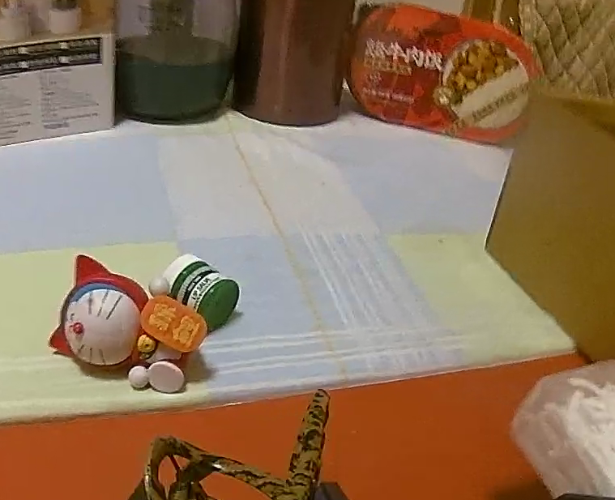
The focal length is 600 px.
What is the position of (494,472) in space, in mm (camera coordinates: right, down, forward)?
(92, 103, 267)

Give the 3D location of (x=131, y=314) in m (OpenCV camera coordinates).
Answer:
(-0.080, 0.029, 0.268)

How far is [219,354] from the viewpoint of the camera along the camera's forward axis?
0.306 m

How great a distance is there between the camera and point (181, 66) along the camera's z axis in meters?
0.519

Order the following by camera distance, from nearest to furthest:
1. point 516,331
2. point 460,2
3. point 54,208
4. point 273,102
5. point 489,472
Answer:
1. point 489,472
2. point 516,331
3. point 54,208
4. point 273,102
5. point 460,2

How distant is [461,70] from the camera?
1.991 feet

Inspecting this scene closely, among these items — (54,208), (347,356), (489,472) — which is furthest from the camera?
(54,208)

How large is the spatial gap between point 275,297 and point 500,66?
403mm

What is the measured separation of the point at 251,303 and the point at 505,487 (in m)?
0.173

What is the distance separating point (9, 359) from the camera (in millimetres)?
277

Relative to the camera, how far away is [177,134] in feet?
1.740

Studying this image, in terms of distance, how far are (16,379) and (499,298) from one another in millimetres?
300

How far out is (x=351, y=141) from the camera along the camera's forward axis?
57.4cm

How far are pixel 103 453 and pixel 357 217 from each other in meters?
0.266

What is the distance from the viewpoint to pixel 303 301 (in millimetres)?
353

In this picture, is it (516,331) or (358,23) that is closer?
(516,331)

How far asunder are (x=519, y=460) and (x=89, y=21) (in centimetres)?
45.1

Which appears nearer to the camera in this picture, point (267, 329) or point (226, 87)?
point (267, 329)

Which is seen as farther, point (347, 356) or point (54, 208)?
point (54, 208)

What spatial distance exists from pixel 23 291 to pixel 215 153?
9.02 inches

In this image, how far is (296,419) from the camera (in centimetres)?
27.9

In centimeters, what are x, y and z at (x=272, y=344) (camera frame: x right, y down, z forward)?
(-1.8, 5.0, 31.9)

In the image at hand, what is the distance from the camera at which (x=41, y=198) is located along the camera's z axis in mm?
411
